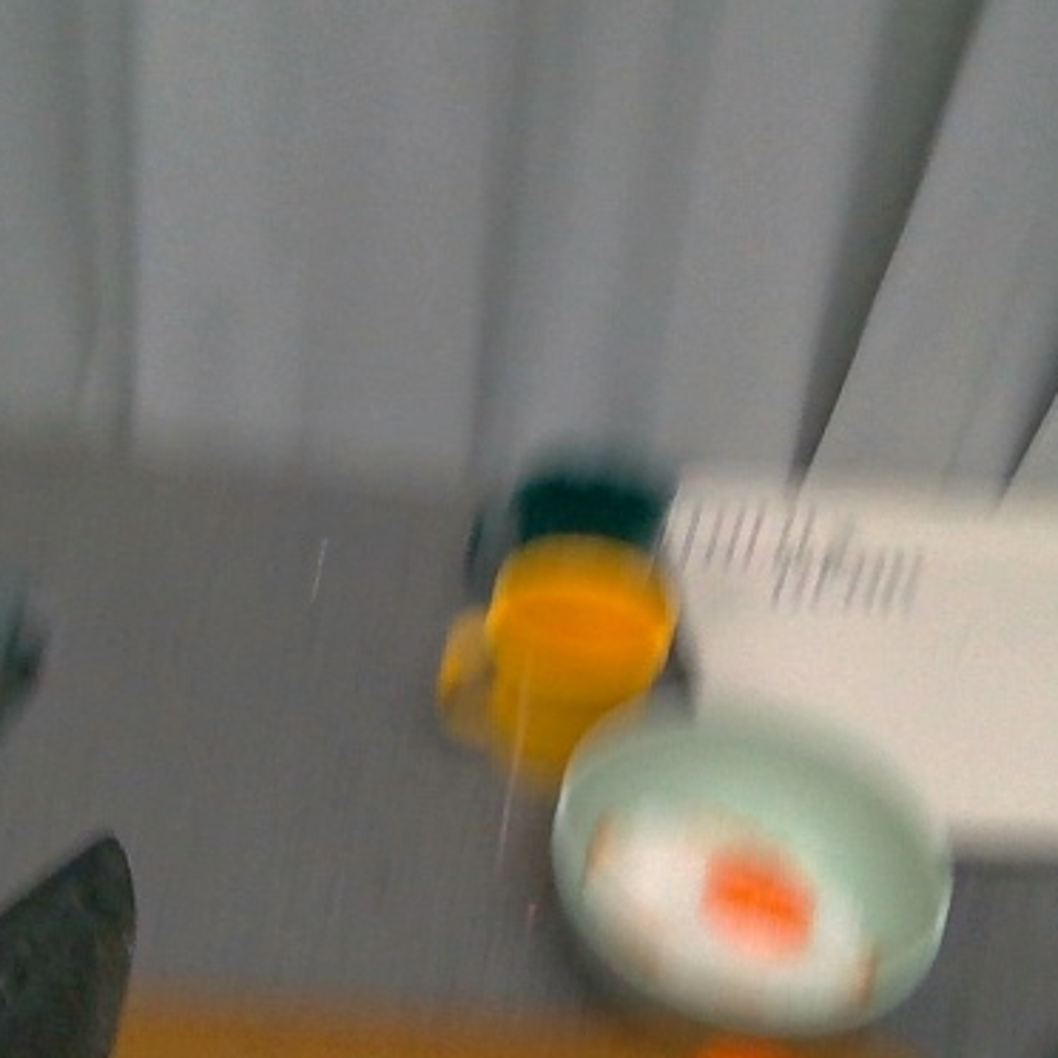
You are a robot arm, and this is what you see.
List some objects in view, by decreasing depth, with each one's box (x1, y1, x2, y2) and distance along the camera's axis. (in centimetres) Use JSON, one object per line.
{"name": "dark green mug", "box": [466, 452, 677, 597], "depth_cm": 53.1}
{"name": "yellow mug", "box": [438, 535, 677, 779], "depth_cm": 45.2}
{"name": "light green bowl", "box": [552, 705, 953, 1035], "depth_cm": 42.5}
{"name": "orange and white food", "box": [583, 802, 876, 1010], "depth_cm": 39.3}

